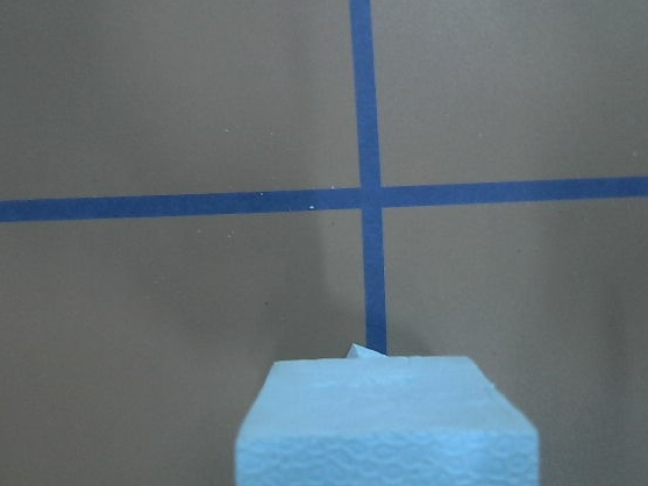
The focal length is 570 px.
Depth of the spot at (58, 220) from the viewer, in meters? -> 0.276 m
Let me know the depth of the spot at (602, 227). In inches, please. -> 10.6 in
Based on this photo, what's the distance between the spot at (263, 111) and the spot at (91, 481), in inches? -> 7.5 in
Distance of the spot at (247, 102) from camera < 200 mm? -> no
